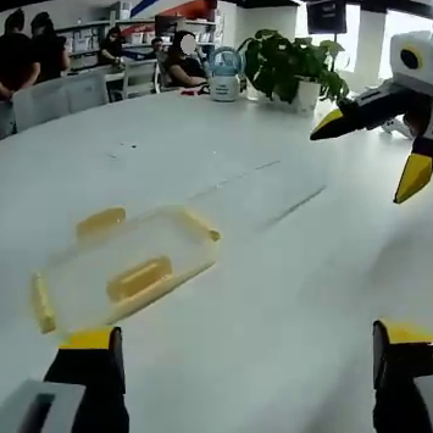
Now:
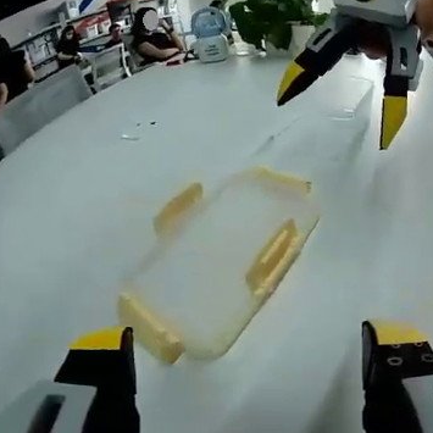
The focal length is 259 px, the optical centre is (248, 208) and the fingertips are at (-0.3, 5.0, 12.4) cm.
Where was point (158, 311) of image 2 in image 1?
[52, 294]
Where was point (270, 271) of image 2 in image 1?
[134, 292]
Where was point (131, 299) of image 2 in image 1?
[39, 278]
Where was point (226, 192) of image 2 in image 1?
[147, 222]
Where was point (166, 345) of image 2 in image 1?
[42, 316]
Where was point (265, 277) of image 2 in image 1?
[128, 295]
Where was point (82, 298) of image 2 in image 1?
[14, 269]
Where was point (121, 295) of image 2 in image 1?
[36, 274]
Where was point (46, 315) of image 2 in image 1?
out of view
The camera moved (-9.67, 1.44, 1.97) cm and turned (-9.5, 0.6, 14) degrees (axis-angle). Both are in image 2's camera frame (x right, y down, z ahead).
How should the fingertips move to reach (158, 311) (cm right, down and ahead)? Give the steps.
Same point in image 1: (52, 294)
Lens distortion: too large to triangulate
Estimated depth ≈ 17.9 cm
Right of the camera ≈ -6.8 cm
Down from the camera ≈ 7.9 cm
From the fingertips = (right, down, depth) - fingertips = (-6.8, 7.9, 17.9) - (-0.3, 5.0, 12.4) = (-6.5, 2.9, 5.5) cm
Would closing now pinch that exact spot? no
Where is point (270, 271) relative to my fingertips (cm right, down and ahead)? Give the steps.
Same point in image 1: (134, 292)
Lens distortion: too large to triangulate
Estimated depth ≈ 17.4 cm
Right of the camera = (x - centre x) · depth / focal length = (270 - 248) · 17.4 / 259 = 1.5 cm
Down from the camera = (y - centre y) · depth / focal length = (271 - 208) · 17.4 / 259 = 4.2 cm
From the fingertips = (right, down, depth) - fingertips = (1.5, 4.2, 17.4) - (-0.3, 5.0, 12.4) = (1.8, -0.8, 5.0) cm
Would closing now pinch that exact spot? no
